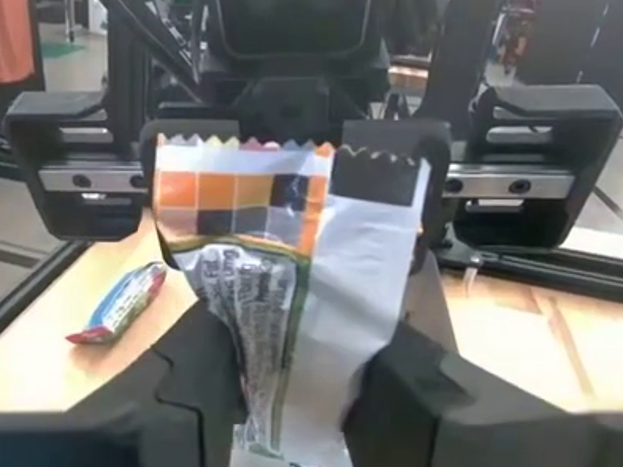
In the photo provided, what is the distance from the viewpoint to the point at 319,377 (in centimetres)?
8.6

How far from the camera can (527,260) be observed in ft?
2.044

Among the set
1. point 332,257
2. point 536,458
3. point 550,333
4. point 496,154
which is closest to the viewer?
point 536,458

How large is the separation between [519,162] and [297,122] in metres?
0.072

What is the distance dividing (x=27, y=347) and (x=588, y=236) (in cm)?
68.7

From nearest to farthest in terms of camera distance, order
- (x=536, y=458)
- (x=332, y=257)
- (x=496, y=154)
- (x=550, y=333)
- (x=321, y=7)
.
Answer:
(x=536, y=458) → (x=332, y=257) → (x=321, y=7) → (x=496, y=154) → (x=550, y=333)

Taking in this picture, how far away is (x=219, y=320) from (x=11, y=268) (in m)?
1.977

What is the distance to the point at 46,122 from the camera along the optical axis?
15.6 cm

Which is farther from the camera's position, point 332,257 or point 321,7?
point 321,7

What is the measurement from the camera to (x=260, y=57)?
0.520 feet

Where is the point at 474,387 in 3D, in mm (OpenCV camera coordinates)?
(20, 19, 68)

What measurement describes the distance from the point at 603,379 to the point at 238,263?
1.619 ft

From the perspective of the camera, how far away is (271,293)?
80 millimetres

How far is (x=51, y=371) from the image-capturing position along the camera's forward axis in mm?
364

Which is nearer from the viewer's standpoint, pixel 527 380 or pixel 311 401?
pixel 311 401

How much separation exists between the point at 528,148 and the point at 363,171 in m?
0.115

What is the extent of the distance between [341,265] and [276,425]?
0.033 meters

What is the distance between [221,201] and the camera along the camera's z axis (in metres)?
0.078

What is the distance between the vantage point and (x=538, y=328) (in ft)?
1.751

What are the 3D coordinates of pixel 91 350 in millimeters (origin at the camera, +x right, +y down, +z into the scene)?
(-175, 93, 391)

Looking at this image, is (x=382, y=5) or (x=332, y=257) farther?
(x=382, y=5)

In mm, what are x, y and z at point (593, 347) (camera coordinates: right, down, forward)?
(262, 107, 523)

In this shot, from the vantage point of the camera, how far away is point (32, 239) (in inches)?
76.31
